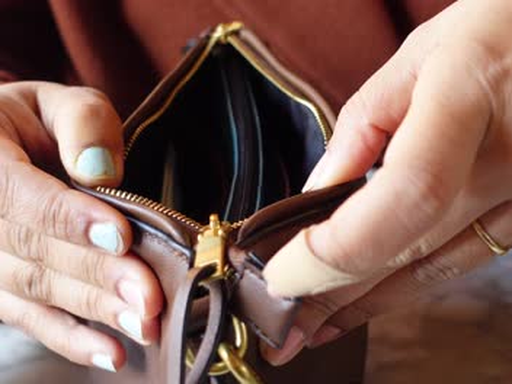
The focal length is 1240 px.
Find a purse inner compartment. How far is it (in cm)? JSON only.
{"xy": [226, 143], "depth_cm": 42.6}
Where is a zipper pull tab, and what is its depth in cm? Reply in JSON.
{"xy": [213, 248], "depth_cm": 32.2}
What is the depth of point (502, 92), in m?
0.322
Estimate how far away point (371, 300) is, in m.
0.375
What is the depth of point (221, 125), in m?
0.430
